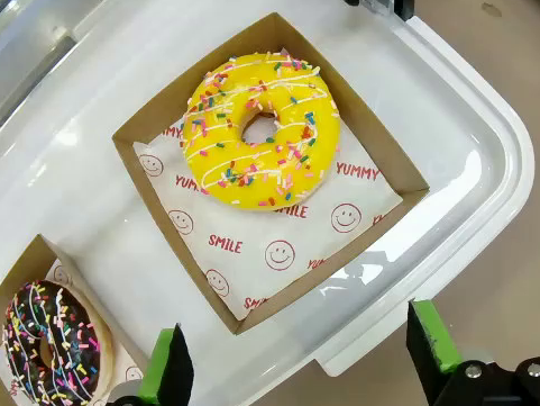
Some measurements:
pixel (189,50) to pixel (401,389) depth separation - 0.05 meters
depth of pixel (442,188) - 0.22 meters
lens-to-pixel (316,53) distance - 0.22 meters
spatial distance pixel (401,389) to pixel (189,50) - 0.27 meters
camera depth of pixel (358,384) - 0.23 meters
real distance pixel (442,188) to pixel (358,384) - 0.13 meters
